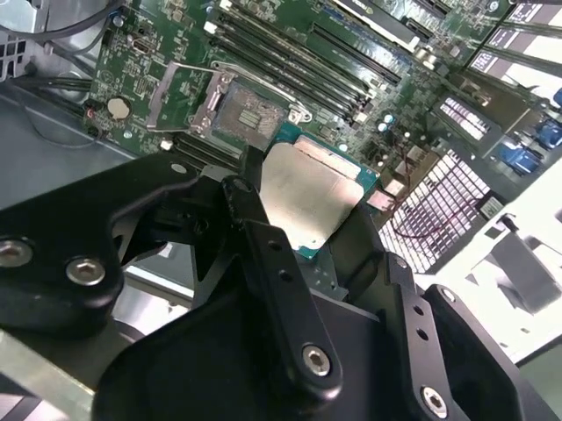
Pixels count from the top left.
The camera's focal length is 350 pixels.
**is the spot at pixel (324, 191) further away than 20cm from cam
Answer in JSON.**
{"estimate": false}

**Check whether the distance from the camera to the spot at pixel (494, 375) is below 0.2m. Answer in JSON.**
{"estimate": true}

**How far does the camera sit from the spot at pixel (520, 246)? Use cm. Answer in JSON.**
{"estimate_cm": 33.3}

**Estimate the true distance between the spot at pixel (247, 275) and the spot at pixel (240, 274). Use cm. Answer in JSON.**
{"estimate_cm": 0.5}

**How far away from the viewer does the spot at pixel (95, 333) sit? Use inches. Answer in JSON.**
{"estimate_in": 2.4}

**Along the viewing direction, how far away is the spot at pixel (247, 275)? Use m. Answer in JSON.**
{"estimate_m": 0.083}

